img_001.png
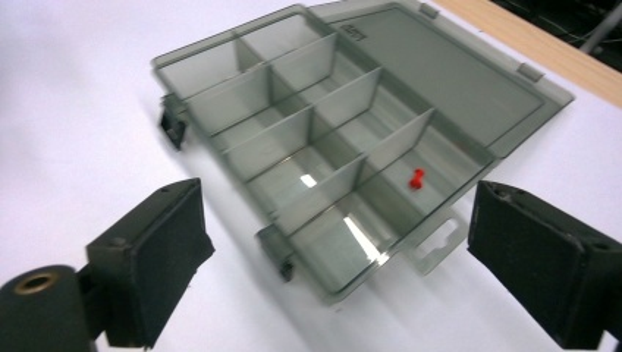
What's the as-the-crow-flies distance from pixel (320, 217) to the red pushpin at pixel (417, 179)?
7.2 cm.
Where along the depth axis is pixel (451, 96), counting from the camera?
26.6 cm.
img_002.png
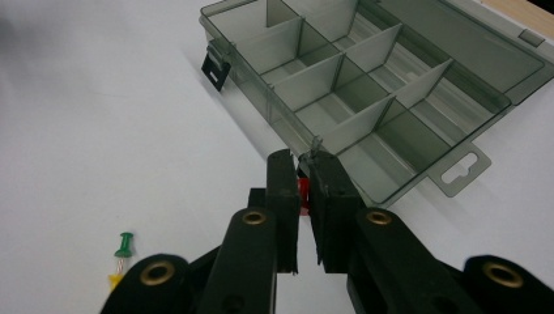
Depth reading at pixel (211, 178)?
19.2 cm.
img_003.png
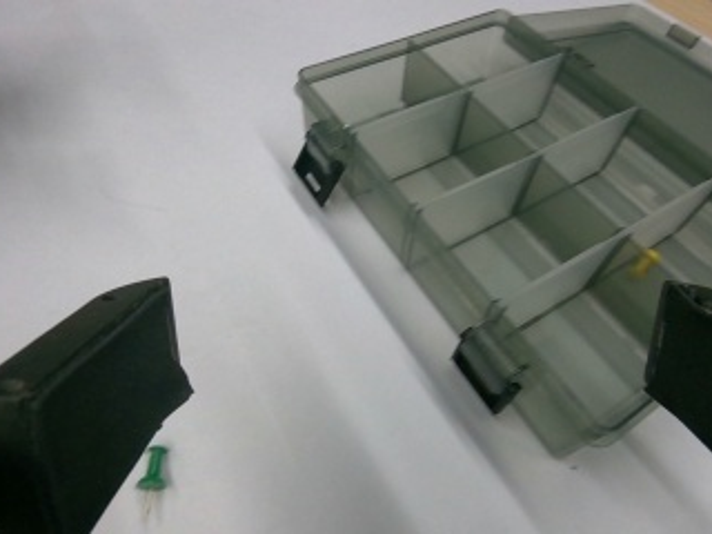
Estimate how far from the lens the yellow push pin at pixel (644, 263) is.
17.8 cm.
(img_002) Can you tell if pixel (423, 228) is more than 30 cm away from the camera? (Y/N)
N.
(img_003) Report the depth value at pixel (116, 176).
24.2 cm.
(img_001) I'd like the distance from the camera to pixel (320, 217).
20.4 cm.
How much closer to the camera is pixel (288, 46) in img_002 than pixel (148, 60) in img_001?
4.2 cm.
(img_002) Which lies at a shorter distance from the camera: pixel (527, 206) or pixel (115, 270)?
Pixel (115, 270).
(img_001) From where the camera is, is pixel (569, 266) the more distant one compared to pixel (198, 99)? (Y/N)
N.
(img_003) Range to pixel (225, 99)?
27.8 cm.
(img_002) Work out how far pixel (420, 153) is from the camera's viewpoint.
19.1 cm.
